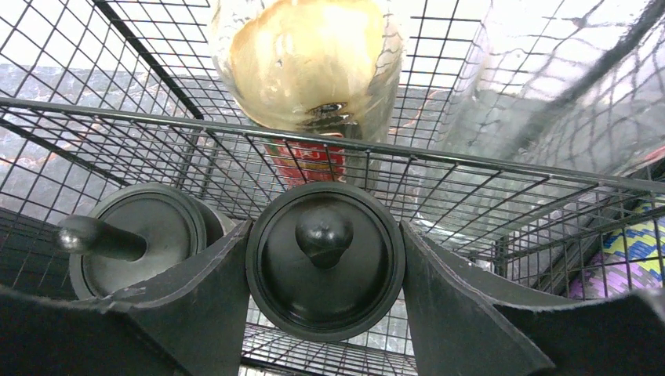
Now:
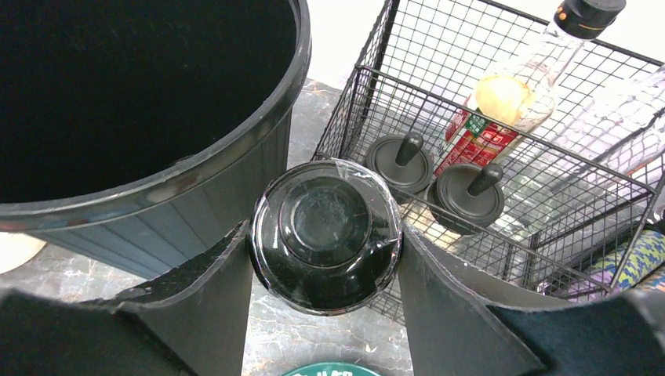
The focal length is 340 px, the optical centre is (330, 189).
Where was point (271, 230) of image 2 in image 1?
moved
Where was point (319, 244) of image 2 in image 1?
moved
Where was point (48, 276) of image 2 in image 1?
out of view
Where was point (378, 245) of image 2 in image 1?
moved
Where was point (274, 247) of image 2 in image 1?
moved
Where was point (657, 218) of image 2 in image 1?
out of view
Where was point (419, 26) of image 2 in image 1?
out of view
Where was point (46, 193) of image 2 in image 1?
out of view
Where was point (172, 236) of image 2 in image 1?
out of view
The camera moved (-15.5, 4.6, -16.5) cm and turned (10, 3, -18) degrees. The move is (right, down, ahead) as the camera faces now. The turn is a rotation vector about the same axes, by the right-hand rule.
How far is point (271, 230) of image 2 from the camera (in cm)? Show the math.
Same point in image 1: it moved, so can't triangulate
Estimated depth ~ 11.9 cm
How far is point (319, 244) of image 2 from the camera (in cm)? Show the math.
Same point in image 1: it moved, so can't triangulate
Estimated depth ~ 11.6 cm
